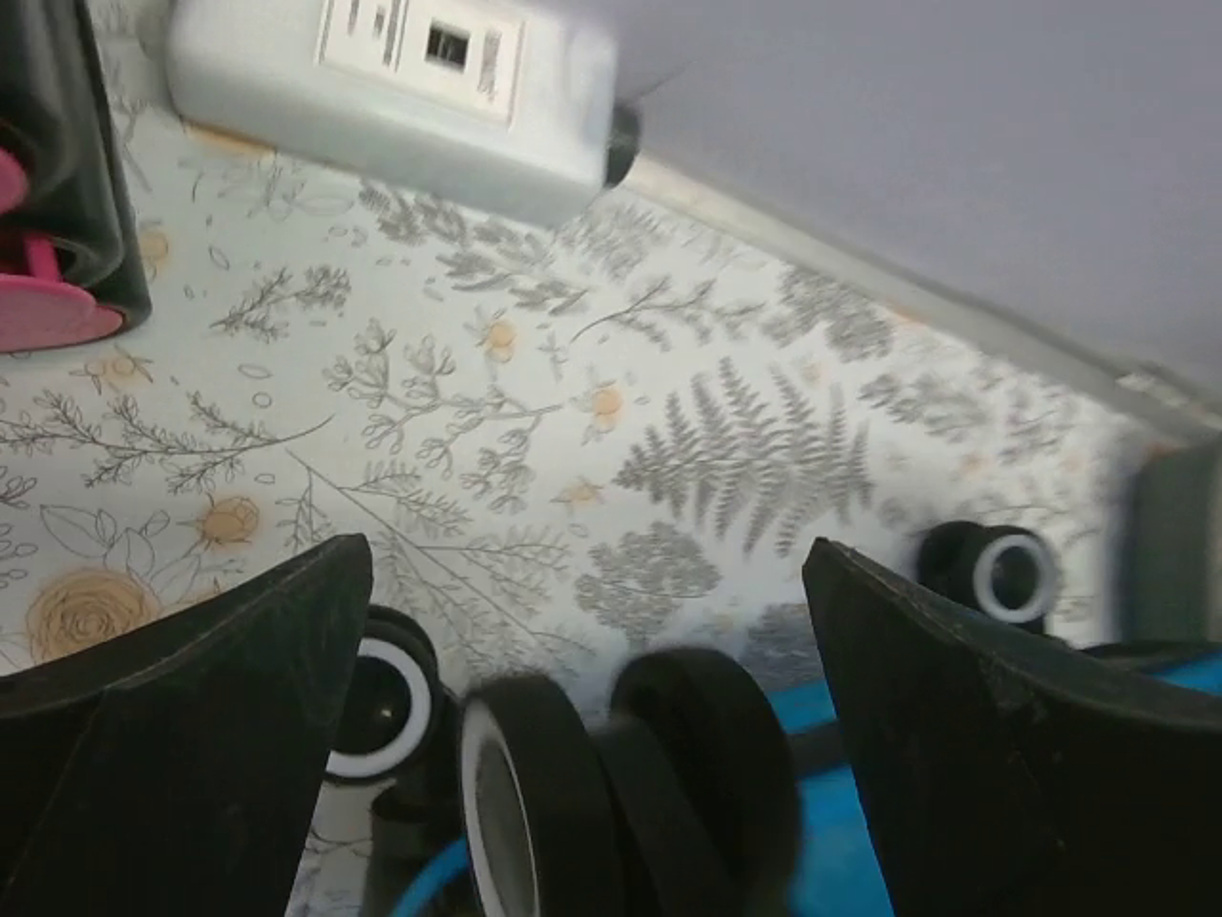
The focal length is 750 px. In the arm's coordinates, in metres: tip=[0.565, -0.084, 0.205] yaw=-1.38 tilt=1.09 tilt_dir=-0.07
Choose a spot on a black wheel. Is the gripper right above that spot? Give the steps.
Black wheel: pixel (396, 696)
Going straight down, the gripper lands at: (401, 567)
Gap right in the picture: about -0.006 m
Gap up in the picture: about -0.047 m
Picture right, in the arm's axes = (cos(yaw), sin(yaw)) = (cos(-1.38), sin(-1.38)) = (0.190, -0.982)
Picture up, in the arm's axes = (-sin(yaw), cos(yaw)) = (0.982, 0.190)
Move = gap right * picture right + gap up * picture up = -0.006 * (0.190, -0.982) + (-0.047) * (0.982, 0.190) = (-0.047, -0.003) m
Target = tip + move = (0.565, -0.084) + (-0.047, -0.003) = (0.518, -0.087) m
Distance to move = sqrt((-0.047)^2 + (-0.003)^2) = 0.047 m
Lined up (within 0.02 m)? 0.047 >= 0.02, so no
